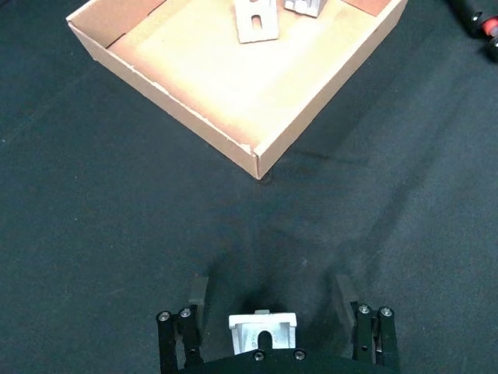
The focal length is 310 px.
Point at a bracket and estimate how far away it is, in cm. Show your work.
Position in the image: (250, 11)
Endpoints: (236, 22), (277, 17)
Apparent size = √((277 − 236)² + (22 − 17)²) = 41 px
Physical size ≈ 3.7 cm
Distance from the camera = focal length × physical size ÷ apparent size = 310 × 3.7 ÷ 41 = 28.0 cm
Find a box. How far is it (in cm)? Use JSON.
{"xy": [247, 97], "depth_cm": 25.7}
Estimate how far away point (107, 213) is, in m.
0.227
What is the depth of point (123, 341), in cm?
19.5
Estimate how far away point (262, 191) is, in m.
0.228
